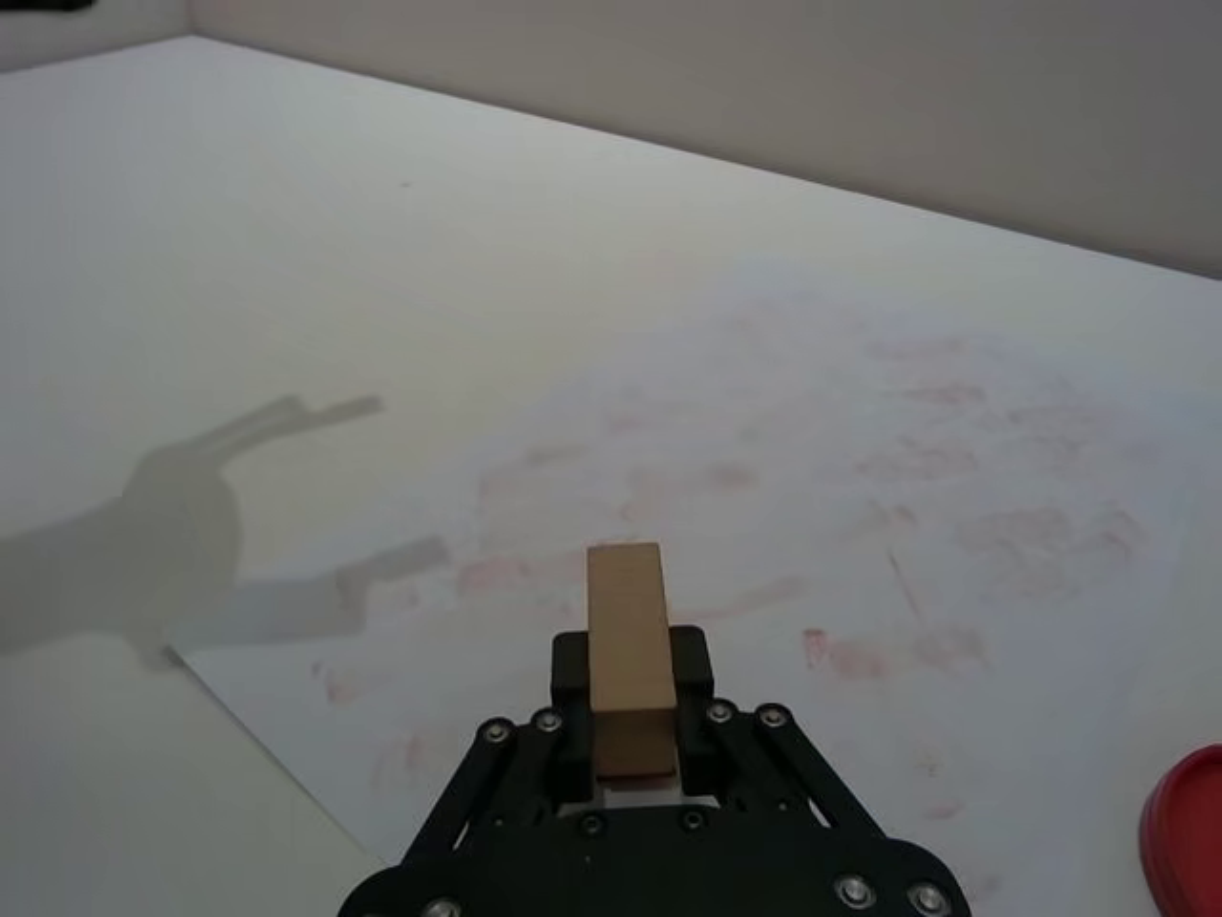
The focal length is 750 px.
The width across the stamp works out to 1.8 cm.
